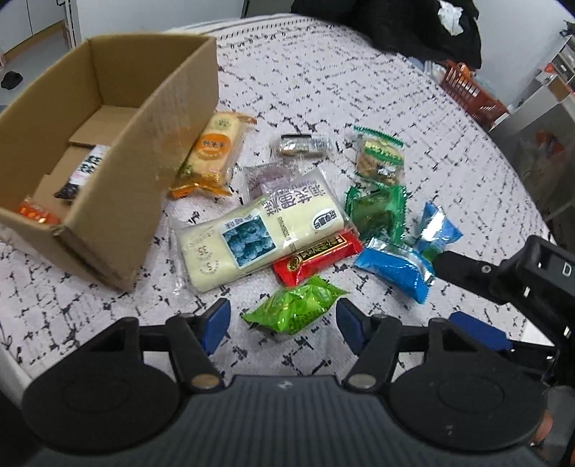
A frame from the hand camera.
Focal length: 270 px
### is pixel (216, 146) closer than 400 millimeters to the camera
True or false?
true

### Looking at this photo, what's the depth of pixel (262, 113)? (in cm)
26.3 centimeters

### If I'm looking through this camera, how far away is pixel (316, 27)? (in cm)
39.1 centimeters

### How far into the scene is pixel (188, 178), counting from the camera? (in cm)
19.7 centimeters

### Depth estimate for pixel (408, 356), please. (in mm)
176 millimeters

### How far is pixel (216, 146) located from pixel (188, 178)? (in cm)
3.7 centimeters

